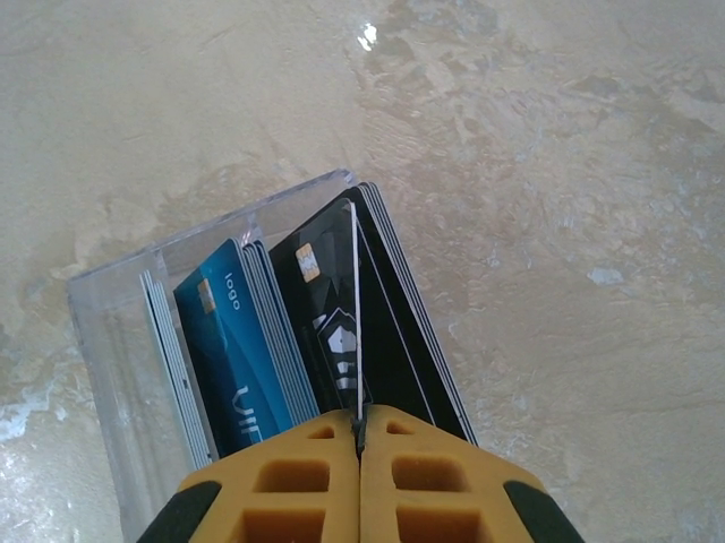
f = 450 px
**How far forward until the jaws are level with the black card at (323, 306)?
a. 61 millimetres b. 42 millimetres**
b

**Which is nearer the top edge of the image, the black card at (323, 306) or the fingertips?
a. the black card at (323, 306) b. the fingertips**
a

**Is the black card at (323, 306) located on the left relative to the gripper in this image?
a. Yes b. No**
a

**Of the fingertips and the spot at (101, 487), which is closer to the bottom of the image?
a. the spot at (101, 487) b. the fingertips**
a

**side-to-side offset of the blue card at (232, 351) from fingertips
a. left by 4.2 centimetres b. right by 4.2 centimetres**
a

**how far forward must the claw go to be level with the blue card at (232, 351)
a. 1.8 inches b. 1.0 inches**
a

